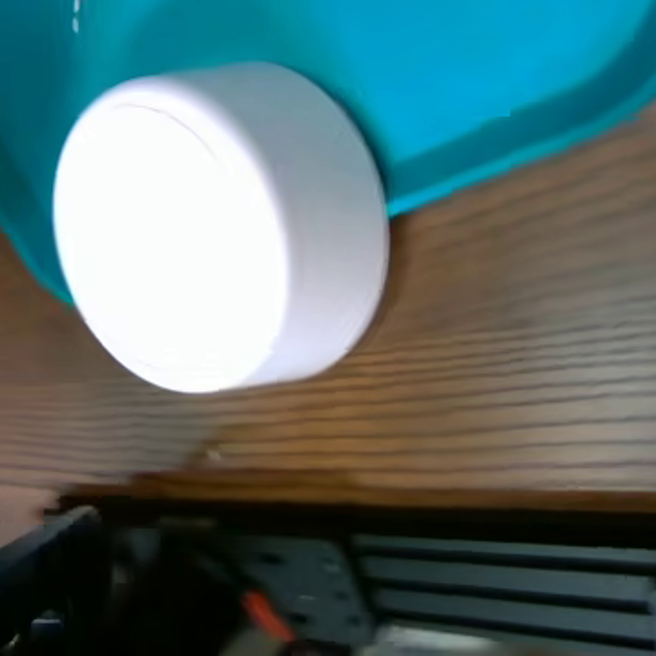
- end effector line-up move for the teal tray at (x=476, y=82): right: 3 centimetres, up: 6 centimetres
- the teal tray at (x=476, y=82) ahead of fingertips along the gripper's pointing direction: 12 centimetres
